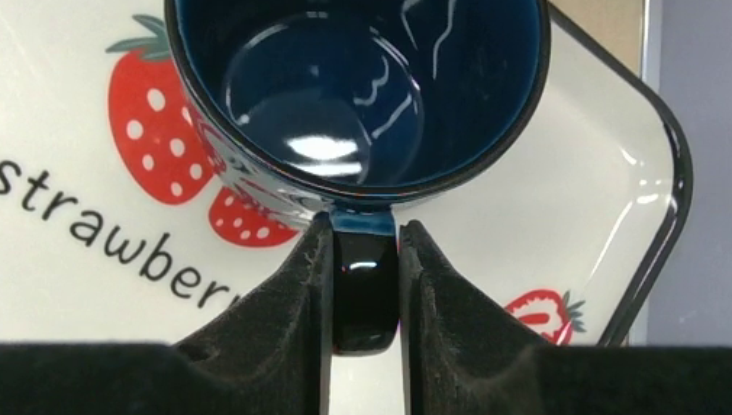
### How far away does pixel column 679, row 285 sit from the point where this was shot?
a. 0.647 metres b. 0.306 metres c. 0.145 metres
b

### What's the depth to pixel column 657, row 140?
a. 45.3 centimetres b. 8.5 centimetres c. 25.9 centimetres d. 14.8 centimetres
c

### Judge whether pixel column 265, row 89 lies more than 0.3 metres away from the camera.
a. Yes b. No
b

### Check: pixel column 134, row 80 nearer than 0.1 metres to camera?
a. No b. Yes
a

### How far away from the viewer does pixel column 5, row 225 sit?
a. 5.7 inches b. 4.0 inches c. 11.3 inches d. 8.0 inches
d

